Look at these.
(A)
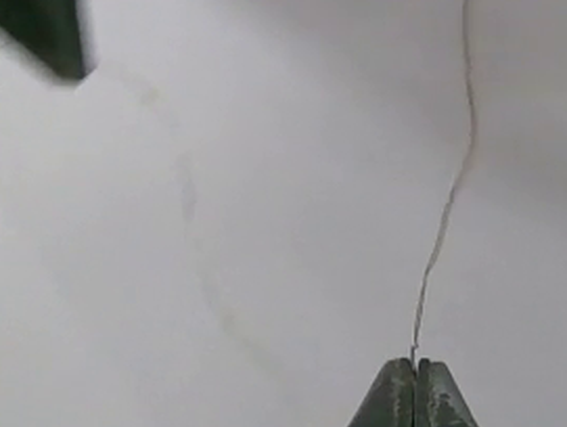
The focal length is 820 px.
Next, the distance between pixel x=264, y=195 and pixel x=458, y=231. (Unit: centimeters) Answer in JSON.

{"estimate_cm": 13.9}

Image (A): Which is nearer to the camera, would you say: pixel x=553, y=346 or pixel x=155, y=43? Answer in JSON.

{"estimate": "pixel x=553, y=346"}

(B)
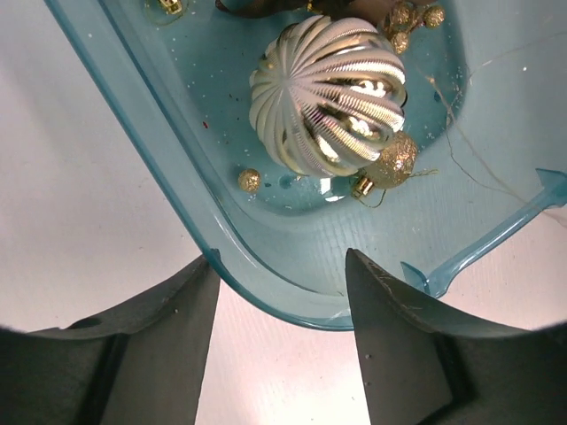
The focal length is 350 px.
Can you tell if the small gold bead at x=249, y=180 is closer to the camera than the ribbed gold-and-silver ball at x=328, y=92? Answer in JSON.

{"estimate": false}

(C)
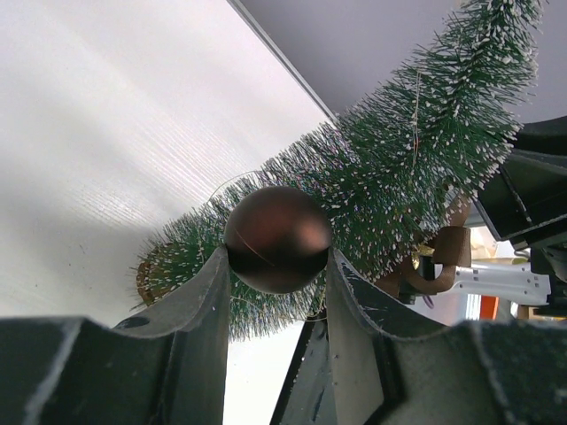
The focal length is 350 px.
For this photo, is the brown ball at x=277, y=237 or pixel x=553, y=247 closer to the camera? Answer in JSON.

{"estimate": "brown ball at x=277, y=237"}

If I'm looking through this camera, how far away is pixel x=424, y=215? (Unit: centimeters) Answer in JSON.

{"estimate_cm": 18.5}

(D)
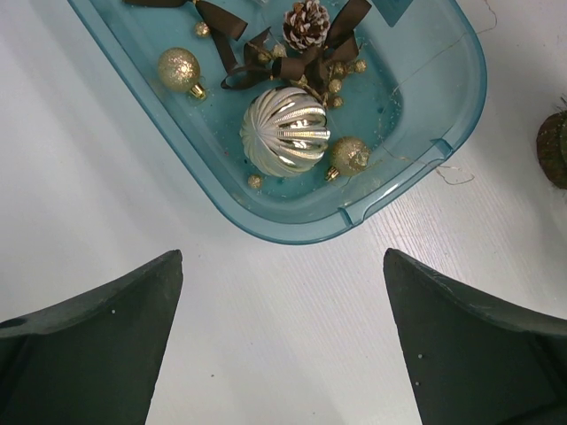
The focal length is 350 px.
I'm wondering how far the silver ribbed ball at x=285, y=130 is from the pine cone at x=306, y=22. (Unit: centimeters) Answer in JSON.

{"estimate_cm": 11.3}

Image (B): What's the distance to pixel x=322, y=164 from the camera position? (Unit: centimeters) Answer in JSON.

{"estimate_cm": 15.6}

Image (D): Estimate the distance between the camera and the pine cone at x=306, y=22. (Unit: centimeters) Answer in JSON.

{"estimate_cm": 30.9}

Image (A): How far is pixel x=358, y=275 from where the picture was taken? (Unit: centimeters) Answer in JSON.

{"estimate_cm": 56.8}

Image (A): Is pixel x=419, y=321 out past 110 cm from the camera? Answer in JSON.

{"estimate": false}

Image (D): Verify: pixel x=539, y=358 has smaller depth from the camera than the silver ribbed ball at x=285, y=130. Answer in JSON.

{"estimate": true}

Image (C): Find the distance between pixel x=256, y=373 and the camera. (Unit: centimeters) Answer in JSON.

{"estimate_cm": 8.6}

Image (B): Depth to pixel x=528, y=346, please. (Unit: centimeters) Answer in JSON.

{"estimate_cm": 4.2}

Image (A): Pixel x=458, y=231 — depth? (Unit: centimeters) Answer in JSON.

{"estimate_cm": 55.5}

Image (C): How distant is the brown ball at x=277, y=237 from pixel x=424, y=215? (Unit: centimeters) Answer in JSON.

{"estimate_cm": 8.8}

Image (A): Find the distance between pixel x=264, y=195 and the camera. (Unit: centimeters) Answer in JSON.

{"estimate_cm": 59.0}

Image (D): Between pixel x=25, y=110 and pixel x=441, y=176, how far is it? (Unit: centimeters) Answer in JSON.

{"estimate_cm": 40.9}

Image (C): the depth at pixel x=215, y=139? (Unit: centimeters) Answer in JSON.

{"estimate_cm": 46.8}

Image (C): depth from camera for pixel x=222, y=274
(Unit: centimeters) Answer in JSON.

{"estimate_cm": 12.3}

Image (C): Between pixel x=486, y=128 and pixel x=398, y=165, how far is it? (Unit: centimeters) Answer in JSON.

{"estimate_cm": 4.4}

